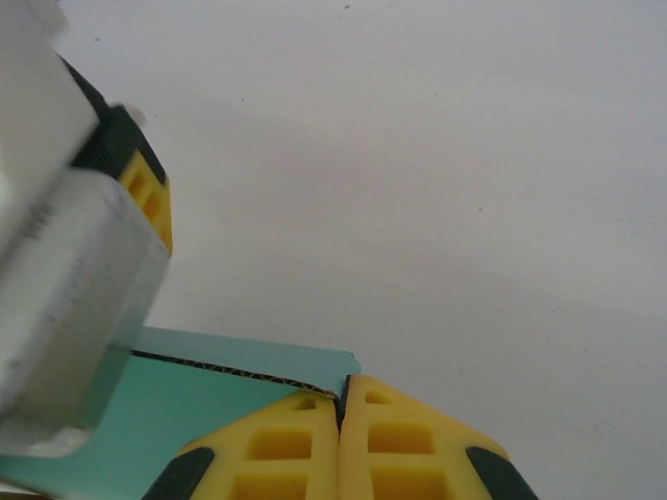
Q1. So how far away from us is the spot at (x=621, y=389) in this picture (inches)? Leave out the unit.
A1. 7.4

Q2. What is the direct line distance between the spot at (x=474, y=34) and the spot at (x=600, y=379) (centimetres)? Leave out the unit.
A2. 29.1

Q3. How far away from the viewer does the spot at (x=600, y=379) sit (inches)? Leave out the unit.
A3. 7.6

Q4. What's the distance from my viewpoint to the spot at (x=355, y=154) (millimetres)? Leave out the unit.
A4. 300

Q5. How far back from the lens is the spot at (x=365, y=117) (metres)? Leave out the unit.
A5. 0.319

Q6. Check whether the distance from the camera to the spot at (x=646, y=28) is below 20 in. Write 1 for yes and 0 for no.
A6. 1

